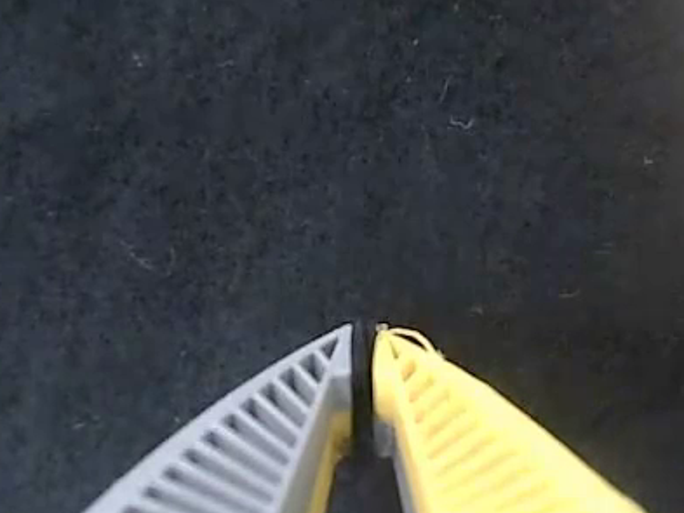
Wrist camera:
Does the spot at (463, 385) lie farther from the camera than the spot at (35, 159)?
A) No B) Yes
A

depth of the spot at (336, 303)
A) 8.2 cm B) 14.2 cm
B

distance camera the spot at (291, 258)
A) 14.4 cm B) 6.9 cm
A

